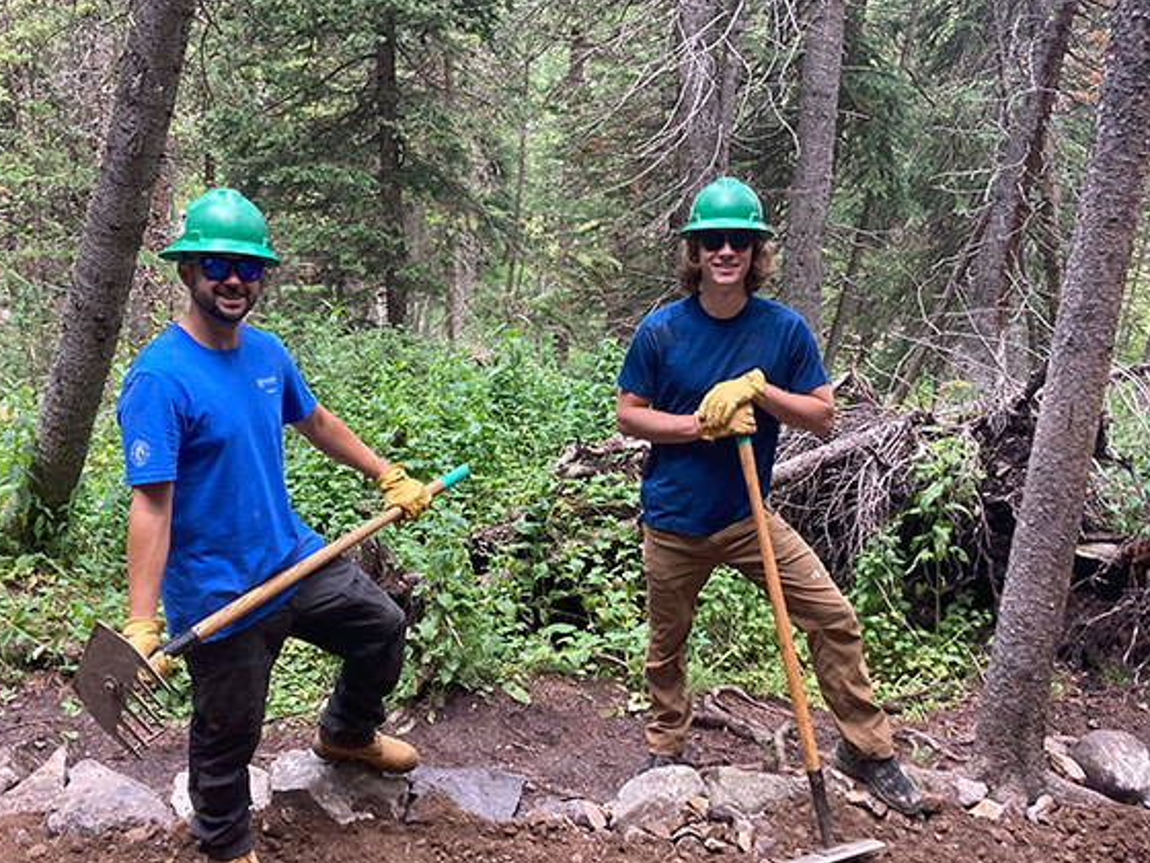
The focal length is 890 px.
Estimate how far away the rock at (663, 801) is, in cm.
329.9
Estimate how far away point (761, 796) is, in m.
3.346
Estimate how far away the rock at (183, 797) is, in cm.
337.1
